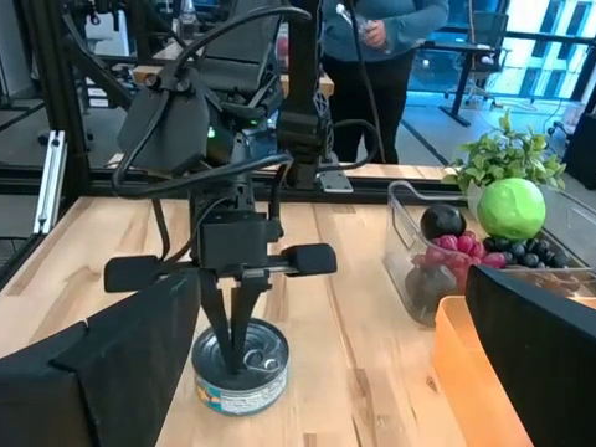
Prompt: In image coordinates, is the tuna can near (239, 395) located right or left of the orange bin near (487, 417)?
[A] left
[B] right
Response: A

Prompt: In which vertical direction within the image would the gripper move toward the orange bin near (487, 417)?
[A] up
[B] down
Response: B

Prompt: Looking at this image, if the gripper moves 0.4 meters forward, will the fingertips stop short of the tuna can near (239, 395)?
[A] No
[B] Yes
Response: A

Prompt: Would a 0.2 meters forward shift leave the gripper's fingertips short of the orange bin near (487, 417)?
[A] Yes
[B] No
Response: B

